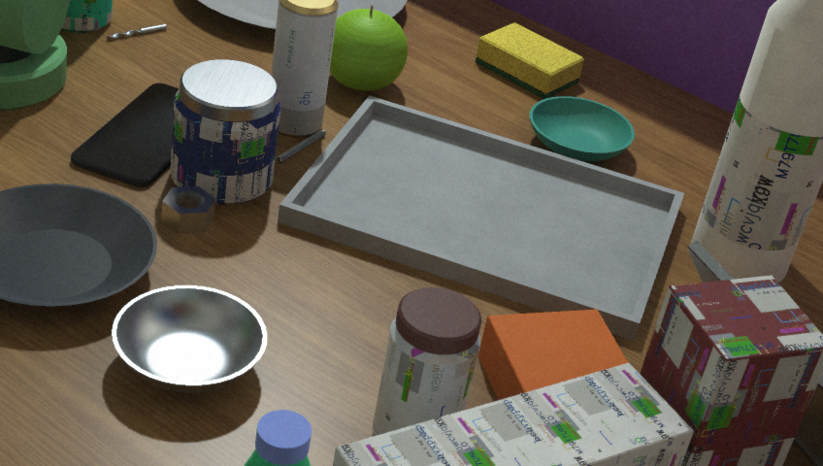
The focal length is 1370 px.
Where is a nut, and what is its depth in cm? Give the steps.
Location: (188, 210)
Edges: (162, 210), (213, 210)
Span in the image = 213 - 162 = 51 px
Physical span ≈ 4.2 cm
Distance from the camera = focal length * physical span / span in the image = 1370 * 4.2 / 51 = 112.8 cm
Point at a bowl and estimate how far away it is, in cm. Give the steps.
Location: (580, 128)
Edges: (530, 113), (629, 144)
Span in the image = sqrt((629 - 530)^2 + (144 - 113)^2) = 104 px
Physical span ≈ 10.1 cm
Distance from the camera = focal length * physical span / span in the image = 1370 * 10.1 / 104 = 133.0 cm
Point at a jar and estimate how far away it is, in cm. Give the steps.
Location: (427, 359)
Edges: (385, 357), (472, 373)
Span in the image = sqrt((472 - 385)^2 + (373 - 357)^2) = 88 px
Physical span ≈ 5.9 cm
Distance from the camera = focal length * physical span / span in the image = 1370 * 5.9 / 88 = 91.9 cm
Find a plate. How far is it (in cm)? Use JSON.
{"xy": [70, 245], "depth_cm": 108.8}
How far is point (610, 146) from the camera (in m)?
1.34
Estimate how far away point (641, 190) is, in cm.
127.2
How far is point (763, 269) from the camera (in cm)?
118.2
